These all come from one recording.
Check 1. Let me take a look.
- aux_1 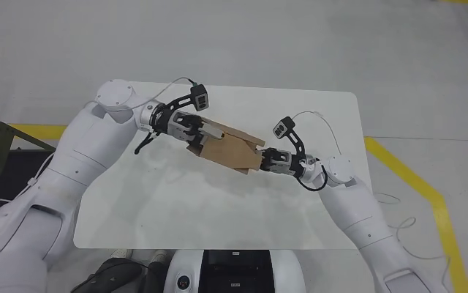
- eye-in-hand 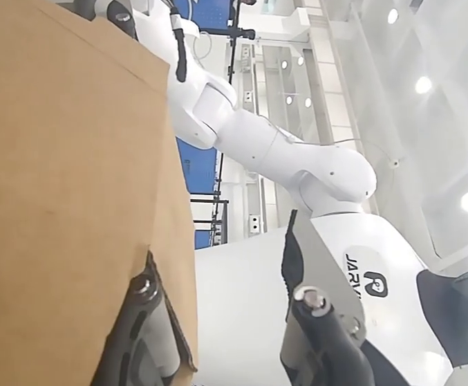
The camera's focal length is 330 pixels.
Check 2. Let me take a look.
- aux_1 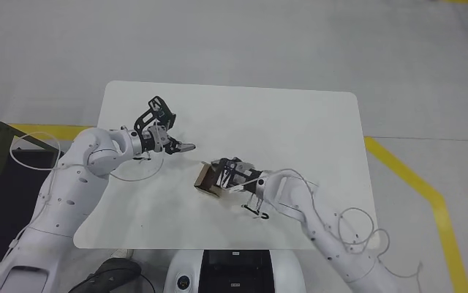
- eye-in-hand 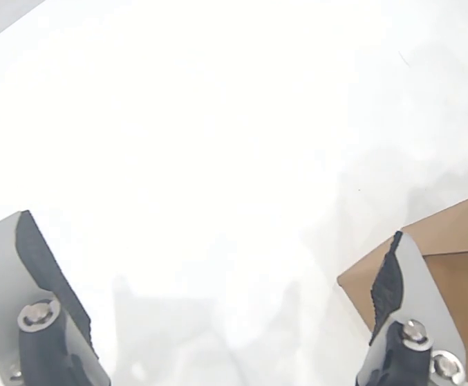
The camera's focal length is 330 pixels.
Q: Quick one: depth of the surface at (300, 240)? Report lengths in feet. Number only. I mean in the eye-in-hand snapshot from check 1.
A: 0.4
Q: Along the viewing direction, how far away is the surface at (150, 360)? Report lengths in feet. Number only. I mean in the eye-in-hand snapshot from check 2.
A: 0.6
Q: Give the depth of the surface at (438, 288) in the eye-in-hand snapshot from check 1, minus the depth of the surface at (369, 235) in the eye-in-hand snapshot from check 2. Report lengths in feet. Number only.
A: 0.6
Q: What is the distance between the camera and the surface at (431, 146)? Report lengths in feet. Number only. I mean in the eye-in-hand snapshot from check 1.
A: 16.1
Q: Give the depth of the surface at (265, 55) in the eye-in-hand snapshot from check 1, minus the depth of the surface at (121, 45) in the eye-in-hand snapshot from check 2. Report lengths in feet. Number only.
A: 23.8
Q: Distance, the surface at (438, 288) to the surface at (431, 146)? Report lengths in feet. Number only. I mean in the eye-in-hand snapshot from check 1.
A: 17.2
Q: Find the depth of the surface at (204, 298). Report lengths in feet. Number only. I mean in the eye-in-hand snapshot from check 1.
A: 1.4
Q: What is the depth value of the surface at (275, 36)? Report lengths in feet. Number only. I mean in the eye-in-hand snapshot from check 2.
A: 1.1
